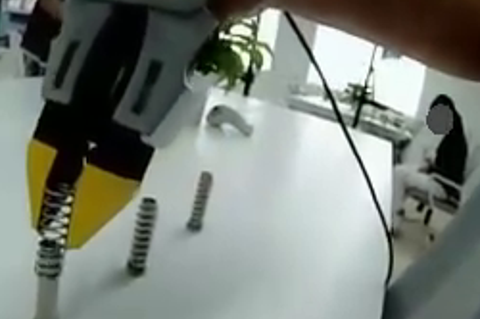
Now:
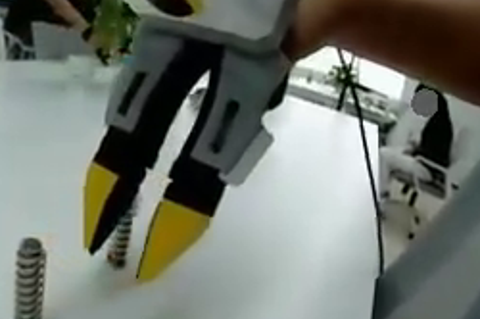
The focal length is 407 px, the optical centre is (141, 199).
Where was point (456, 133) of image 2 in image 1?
[470, 150]
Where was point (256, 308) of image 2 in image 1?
[264, 316]
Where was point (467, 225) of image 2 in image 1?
[473, 235]
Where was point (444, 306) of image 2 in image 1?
[450, 315]
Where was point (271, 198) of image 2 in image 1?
[283, 212]
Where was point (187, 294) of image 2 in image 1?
[197, 301]
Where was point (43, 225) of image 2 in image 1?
hidden
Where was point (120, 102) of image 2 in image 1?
moved
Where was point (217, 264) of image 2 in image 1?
[228, 273]
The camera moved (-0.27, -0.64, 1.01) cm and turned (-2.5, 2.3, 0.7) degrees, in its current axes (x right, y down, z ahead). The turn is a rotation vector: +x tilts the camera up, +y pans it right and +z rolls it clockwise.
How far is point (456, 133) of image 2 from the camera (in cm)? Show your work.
Match in image 1: (470, 150)
Lens distortion: too large to triangulate
Depth: about 296.3 cm
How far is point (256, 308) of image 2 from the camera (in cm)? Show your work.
Match in image 1: (264, 316)
Lens distortion: too large to triangulate
Depth: about 27.4 cm
